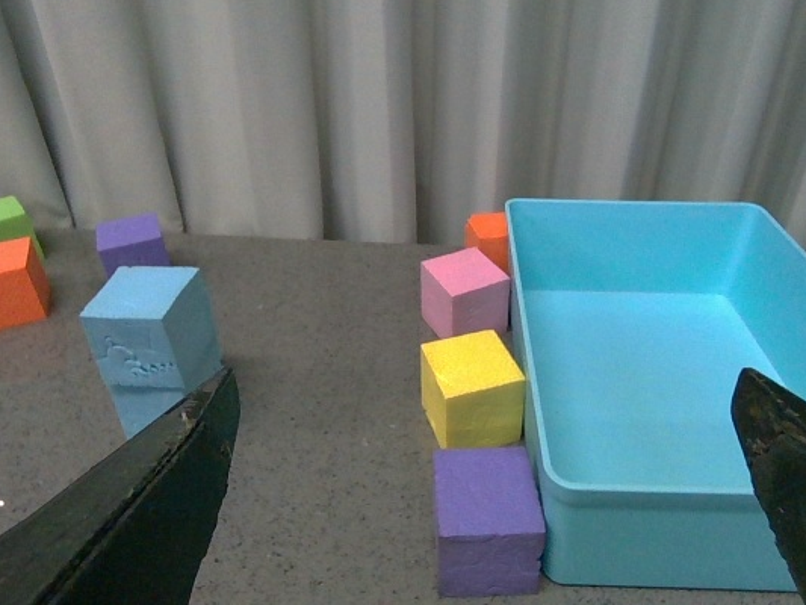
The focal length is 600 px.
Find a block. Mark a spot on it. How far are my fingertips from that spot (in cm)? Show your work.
Where the fingertips would meet: pixel (471, 384), depth ≈ 10.0 cm
Block: pixel (489, 515), depth ≈ 33.1 cm
Ahead = object depth − fingertip depth = 33.1 − 10.0 = 23.1 cm
Right of the fingertips ≈ 2.8 cm
Down from the fingertips ≈ 12.4 cm
Total distance = √(ahead² + right² + down²) = √(23.1² + 2.8² + 12.4²) = 26.4 cm
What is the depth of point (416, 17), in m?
0.618
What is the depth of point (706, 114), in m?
0.650
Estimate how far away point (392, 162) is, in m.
0.663
